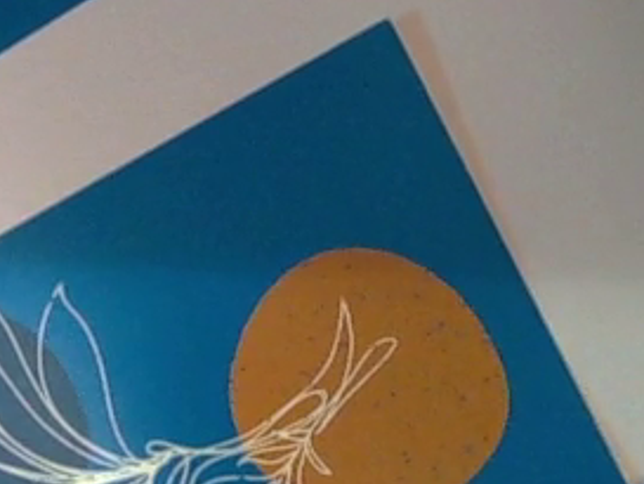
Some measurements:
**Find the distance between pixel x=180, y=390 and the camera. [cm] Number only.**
56.9

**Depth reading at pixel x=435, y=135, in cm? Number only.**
56.0

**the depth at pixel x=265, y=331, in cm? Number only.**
56.5

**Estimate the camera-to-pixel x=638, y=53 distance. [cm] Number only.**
54.7

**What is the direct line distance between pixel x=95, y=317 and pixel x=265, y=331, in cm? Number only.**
11.1

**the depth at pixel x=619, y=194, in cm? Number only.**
54.3

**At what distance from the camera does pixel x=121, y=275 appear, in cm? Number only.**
58.1

